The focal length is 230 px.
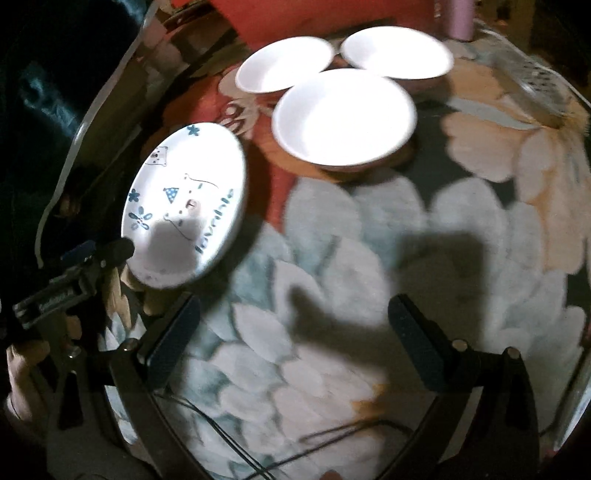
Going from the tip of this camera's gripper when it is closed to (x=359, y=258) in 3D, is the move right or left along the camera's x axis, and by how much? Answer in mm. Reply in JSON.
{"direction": "right", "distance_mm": 52}

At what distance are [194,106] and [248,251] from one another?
266 mm

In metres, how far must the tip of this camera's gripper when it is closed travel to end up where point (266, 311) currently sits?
0.07

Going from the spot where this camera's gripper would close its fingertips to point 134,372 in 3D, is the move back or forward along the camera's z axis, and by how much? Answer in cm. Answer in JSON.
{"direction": "back", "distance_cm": 7.8}

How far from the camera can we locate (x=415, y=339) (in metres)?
0.08

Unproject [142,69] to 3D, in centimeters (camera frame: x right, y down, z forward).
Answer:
(-29.7, -33.0, 28.2)

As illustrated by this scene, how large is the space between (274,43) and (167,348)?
31.4 centimetres

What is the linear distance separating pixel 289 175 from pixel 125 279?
0.27 metres

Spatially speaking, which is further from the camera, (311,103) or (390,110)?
(311,103)

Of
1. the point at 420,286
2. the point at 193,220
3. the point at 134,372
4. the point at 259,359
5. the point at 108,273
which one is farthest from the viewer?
the point at 108,273

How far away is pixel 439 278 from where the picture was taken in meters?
0.15

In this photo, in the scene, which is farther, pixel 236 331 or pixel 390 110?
pixel 236 331

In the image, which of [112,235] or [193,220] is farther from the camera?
[112,235]

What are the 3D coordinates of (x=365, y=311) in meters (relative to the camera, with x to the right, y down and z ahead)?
(0.057, 0.058, 0.160)

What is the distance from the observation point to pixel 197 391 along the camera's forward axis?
184 mm

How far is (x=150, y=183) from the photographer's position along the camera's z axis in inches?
9.89

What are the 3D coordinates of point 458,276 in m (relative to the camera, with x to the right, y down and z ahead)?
(0.131, 0.032, 0.140)

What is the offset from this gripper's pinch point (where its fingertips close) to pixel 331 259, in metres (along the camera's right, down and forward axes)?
(0.031, -0.017, 0.049)

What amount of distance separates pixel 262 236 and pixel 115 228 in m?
0.28

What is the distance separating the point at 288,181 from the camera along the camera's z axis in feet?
0.68

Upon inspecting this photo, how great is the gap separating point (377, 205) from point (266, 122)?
155mm

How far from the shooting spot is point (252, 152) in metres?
0.23

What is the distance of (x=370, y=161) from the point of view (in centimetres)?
13.9

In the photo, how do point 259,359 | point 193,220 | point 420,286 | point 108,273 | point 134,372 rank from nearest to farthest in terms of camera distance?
point 134,372, point 420,286, point 259,359, point 193,220, point 108,273

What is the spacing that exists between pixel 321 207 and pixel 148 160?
22.7 centimetres

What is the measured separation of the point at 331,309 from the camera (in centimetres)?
16.9

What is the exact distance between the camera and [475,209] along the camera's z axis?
0.14 metres
